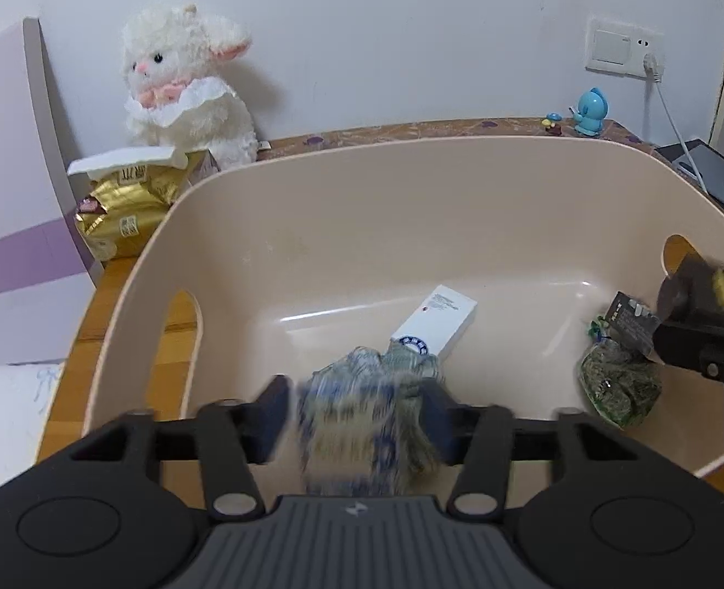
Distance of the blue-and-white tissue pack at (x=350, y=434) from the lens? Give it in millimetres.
Roughly 136 millimetres.
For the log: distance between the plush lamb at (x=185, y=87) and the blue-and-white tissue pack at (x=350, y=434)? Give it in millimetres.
It comes to 400 millimetres.
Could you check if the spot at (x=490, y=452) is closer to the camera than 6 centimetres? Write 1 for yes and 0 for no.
0
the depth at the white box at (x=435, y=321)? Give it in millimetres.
257 millimetres from the camera.
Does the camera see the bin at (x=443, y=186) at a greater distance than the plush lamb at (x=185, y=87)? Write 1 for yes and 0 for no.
0
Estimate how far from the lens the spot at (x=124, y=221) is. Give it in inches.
Somewhere near 13.4 inches.
